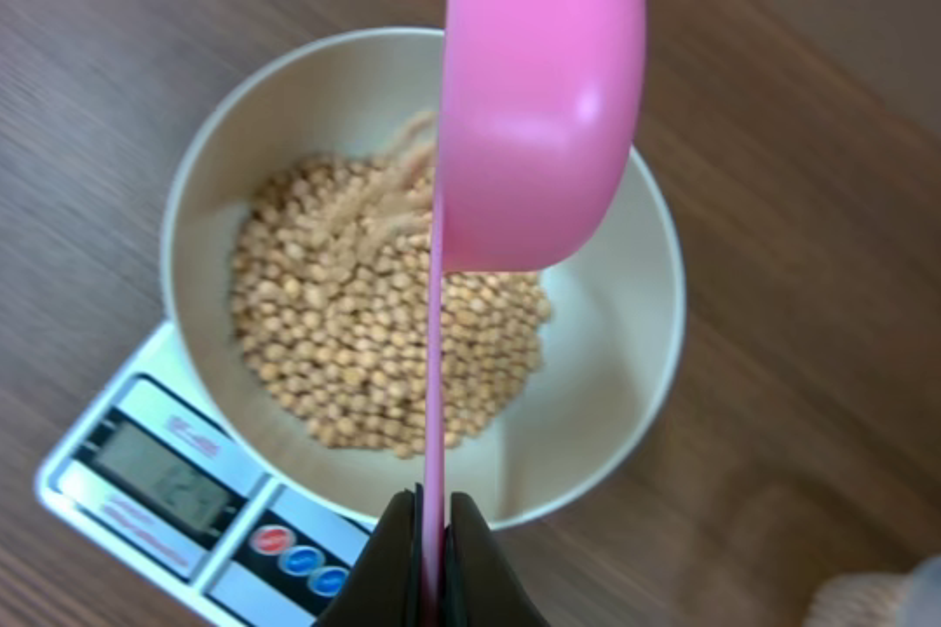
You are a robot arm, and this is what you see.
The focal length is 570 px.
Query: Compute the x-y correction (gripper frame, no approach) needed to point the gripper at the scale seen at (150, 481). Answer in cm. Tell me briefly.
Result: Move 11 cm left and 8 cm down.
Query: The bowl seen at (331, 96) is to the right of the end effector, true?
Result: no
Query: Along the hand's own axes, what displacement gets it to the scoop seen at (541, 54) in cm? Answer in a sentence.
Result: The hand-frame displacement from the fingertips to the scoop seen at (541, 54) is 2 cm right, 7 cm up and 3 cm forward.
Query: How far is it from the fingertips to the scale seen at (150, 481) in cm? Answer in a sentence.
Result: The gap from the gripper tips to the scale seen at (150, 481) is around 17 cm.
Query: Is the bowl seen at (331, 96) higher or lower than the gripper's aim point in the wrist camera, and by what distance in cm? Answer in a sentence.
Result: Measured in the wrist cam image, the bowl seen at (331, 96)'s vertical distance from the end effector's aim line is 6 cm up.
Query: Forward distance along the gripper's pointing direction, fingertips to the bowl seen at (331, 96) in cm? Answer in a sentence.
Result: In the gripper's forward direction, the gap from the tips to the bowl seen at (331, 96) measures 15 cm.
